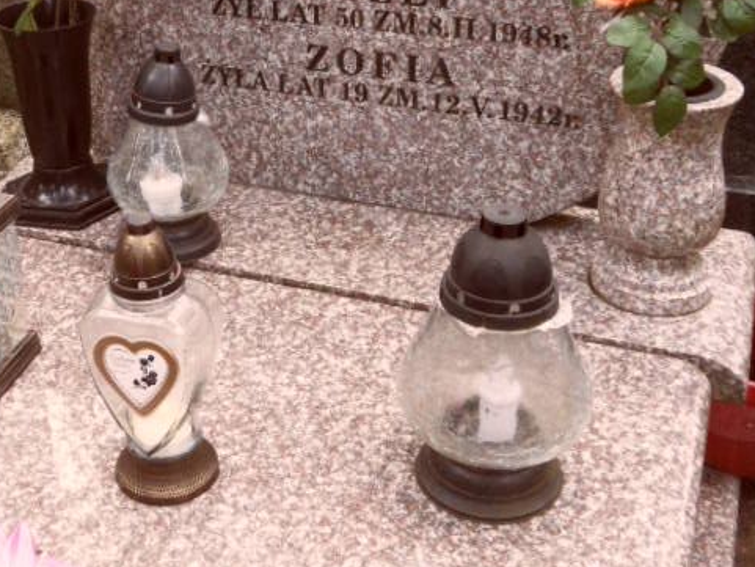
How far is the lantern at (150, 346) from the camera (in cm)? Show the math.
Endpoints: (146, 221), (156, 505)
True span ≈ 26.0 cm
Apparent span = √((156 − 146)² + (505 − 221)²) = 284 px
Focal length ≈ 1110 px
Distance = focal length × true span ÷ apparent span = 1110 × 26.0 ÷ 284 = 101.6 cm
